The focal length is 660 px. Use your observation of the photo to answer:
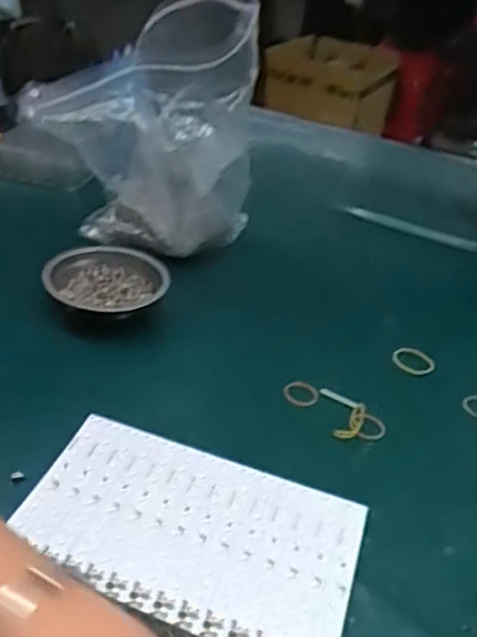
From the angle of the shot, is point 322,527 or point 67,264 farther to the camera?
point 67,264

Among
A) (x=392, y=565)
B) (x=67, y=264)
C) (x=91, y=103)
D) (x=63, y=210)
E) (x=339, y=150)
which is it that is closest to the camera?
(x=392, y=565)

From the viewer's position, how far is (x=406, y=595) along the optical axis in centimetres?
46.2

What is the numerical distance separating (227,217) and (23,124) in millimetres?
332

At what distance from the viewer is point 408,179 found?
4.049 feet

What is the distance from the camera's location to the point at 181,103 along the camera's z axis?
2.272ft

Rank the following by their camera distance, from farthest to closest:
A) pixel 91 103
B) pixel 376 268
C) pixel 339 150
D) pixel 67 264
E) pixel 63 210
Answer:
1. pixel 339 150
2. pixel 63 210
3. pixel 376 268
4. pixel 67 264
5. pixel 91 103

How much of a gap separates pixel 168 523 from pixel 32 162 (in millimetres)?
618

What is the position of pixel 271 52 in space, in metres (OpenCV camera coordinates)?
(0.135, -1.091, 2.754)

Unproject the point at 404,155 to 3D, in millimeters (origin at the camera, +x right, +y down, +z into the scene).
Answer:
(309, -303, 1254)

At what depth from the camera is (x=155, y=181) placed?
2.553ft

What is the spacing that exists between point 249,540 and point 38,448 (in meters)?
0.182

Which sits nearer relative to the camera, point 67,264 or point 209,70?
point 209,70

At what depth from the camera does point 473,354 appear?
1.017 metres

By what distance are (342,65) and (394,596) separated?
259.7 centimetres

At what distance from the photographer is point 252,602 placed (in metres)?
0.431

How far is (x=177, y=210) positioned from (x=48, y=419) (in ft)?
0.996

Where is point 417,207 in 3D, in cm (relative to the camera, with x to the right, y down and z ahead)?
(32.9, -20.4, 123.3)

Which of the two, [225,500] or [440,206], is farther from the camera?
[440,206]

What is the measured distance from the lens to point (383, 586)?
1.519ft

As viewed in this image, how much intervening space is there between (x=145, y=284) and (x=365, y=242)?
32.6 centimetres

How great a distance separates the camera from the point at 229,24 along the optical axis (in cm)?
62.3

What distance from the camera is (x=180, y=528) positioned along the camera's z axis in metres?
0.473
